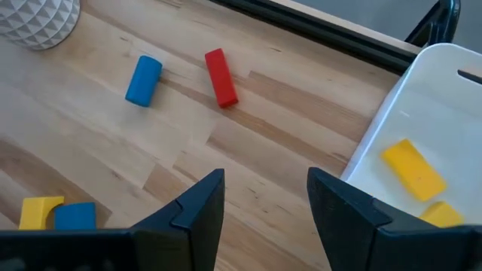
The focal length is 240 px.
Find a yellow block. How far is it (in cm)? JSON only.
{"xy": [419, 177], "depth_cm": 25.6}
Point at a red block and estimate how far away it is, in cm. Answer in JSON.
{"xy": [218, 68], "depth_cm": 31.8}
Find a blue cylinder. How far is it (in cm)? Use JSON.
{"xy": [146, 74], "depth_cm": 32.3}
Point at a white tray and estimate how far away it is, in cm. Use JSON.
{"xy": [429, 114], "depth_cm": 27.8}
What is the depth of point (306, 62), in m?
0.32
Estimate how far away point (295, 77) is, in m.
0.32
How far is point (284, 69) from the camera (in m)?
0.32
